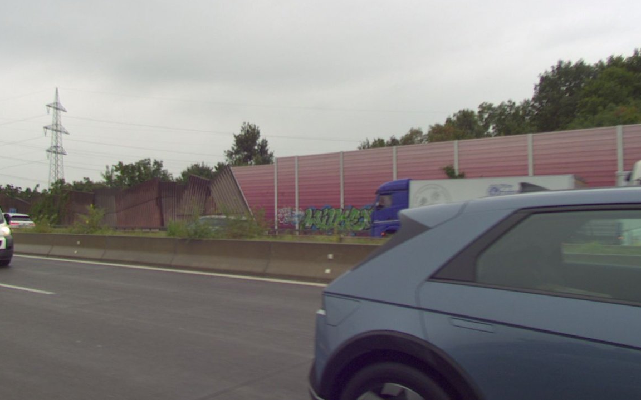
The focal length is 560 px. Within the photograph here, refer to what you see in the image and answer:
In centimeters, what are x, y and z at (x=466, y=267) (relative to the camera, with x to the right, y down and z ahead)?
(67, 31, 264)

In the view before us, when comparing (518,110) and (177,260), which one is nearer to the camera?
(177,260)

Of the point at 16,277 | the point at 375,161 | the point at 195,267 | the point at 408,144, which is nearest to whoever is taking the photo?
the point at 16,277

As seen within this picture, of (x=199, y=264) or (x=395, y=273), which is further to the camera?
(x=199, y=264)

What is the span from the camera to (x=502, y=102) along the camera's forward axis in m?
67.2

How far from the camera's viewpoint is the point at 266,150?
2219 inches

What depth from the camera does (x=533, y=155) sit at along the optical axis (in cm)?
3015

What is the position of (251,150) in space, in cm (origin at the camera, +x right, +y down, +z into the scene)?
(-661, -459, 5241)

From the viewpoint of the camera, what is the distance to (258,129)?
2113 inches

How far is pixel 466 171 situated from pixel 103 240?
842 inches

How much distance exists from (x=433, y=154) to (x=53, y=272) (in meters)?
24.1

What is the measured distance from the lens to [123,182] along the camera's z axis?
64333mm

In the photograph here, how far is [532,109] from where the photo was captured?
7033 centimetres

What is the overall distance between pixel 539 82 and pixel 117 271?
209 ft

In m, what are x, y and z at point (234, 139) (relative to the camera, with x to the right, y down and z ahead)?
(-8.42, -5.68, 53.75)

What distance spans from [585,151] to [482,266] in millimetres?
28782

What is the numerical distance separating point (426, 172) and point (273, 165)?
19804mm

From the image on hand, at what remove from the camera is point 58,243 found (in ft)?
62.6

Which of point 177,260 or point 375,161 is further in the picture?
point 375,161

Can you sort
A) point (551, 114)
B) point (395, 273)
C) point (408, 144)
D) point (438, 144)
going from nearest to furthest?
point (395, 273)
point (438, 144)
point (408, 144)
point (551, 114)

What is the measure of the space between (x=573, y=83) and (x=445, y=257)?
6712cm

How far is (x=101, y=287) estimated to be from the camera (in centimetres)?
1114

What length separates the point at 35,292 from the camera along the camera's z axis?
1026 cm
